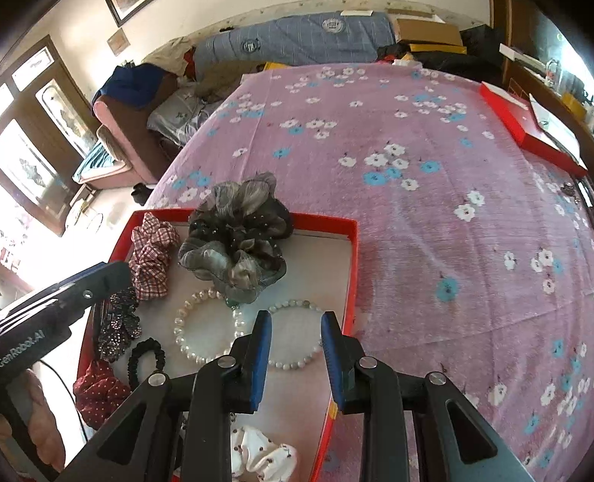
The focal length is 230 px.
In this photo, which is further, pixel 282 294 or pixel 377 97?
pixel 377 97

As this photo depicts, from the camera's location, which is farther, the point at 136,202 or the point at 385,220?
the point at 136,202

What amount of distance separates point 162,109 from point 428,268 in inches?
69.33

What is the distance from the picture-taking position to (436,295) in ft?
0.550

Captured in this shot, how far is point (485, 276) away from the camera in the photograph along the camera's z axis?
0.538ft

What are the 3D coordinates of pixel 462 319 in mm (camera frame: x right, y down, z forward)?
(140, 63, 151)

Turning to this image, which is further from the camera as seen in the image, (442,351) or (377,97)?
(377,97)

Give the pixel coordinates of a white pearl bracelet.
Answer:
(196, 329)

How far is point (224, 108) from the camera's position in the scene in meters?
0.406

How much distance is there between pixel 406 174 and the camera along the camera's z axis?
9.44 inches

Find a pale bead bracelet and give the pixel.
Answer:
[299,333]

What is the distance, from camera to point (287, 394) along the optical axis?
0.478 feet

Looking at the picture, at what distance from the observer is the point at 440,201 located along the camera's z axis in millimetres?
214

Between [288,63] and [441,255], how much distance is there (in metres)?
1.529

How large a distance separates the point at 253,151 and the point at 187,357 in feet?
0.884

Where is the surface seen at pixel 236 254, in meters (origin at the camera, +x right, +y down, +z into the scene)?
(-0.044, 0.010, 0.166)

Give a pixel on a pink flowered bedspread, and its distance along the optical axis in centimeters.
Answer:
(431, 185), 22.6 centimeters

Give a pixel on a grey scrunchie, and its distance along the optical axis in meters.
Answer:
[238, 242], 0.173 meters

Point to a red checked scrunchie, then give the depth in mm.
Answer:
(151, 257), 187 mm

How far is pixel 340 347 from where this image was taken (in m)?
0.087

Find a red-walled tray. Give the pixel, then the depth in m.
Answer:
(352, 269), 0.178 m

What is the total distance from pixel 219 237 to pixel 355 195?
14.3 centimetres

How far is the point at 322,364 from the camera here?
155 mm
